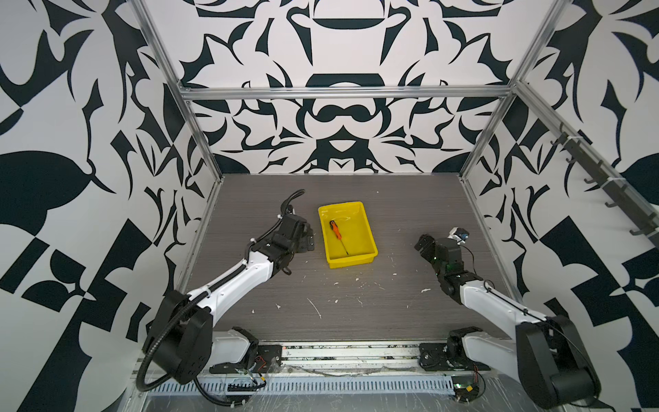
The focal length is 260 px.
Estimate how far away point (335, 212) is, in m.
1.080
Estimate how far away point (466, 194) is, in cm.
119.4
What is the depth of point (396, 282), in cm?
91.8
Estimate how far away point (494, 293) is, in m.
0.563
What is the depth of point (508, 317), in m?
0.492
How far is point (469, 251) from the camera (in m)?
0.775
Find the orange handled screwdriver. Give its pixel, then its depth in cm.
(332, 224), 103.0 cm
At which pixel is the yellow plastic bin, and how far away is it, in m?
(348, 239), 1.019 m
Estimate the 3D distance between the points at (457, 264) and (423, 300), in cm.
24.6
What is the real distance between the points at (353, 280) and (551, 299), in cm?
60.1
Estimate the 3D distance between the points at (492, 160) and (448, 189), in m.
0.217
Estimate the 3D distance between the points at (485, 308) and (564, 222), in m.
0.427
